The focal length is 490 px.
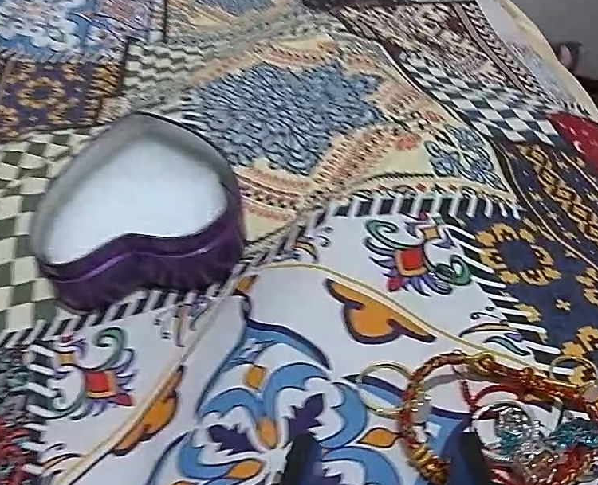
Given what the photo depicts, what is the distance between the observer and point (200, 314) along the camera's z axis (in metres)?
0.206

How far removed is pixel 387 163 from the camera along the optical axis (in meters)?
0.242

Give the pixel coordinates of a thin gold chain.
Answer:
(410, 314)

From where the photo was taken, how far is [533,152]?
29.4cm

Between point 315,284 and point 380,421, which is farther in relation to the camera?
point 315,284

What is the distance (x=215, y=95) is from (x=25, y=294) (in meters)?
0.173

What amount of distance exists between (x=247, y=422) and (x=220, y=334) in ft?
0.165

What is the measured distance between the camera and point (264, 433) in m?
0.135

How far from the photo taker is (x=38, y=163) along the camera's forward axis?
0.295 m

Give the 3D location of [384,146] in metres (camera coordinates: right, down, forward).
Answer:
(0.044, -0.052, 0.258)

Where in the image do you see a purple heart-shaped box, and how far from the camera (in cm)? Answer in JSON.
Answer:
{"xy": [139, 217], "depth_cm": 21.6}

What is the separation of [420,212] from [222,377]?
0.387 feet

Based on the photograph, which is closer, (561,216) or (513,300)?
(513,300)

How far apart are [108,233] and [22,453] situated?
0.328ft

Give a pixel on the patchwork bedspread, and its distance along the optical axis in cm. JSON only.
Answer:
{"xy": [586, 225], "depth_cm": 24.8}

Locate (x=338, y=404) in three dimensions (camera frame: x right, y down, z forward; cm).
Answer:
(1.1, 4.9, 14.3)

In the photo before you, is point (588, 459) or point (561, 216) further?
point (561, 216)

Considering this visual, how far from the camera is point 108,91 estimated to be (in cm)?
39.5

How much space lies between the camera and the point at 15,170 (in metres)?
0.282

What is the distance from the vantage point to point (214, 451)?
0.133 m
